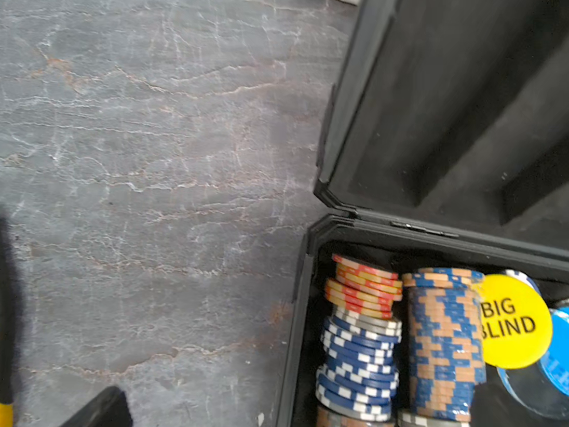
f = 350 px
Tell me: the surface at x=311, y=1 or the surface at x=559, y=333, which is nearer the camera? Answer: the surface at x=559, y=333
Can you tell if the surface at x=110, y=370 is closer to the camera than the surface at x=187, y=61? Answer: yes
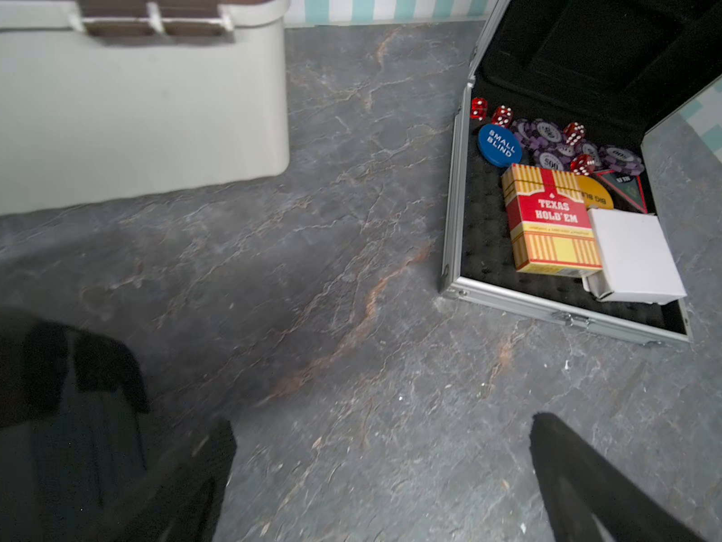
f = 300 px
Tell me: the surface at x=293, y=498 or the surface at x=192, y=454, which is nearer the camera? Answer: the surface at x=192, y=454
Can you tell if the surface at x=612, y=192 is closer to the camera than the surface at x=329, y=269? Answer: no
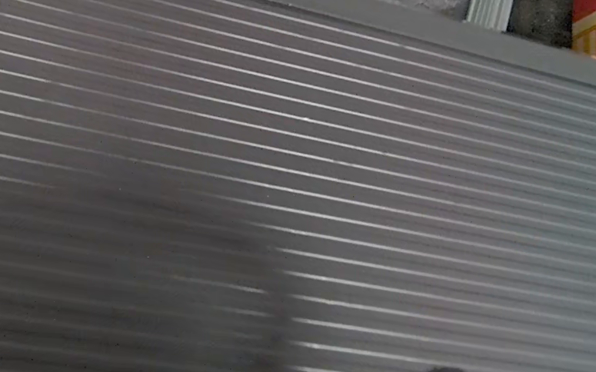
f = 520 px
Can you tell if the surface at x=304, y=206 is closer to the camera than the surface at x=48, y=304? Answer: no
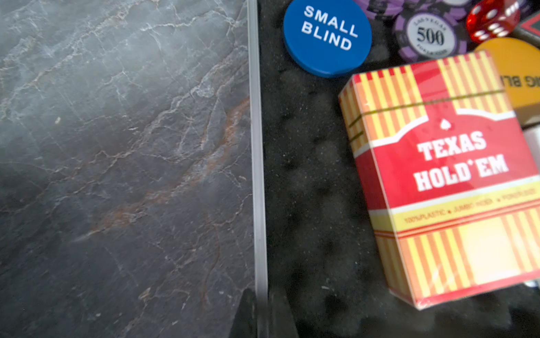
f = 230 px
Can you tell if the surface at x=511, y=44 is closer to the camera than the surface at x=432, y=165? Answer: no
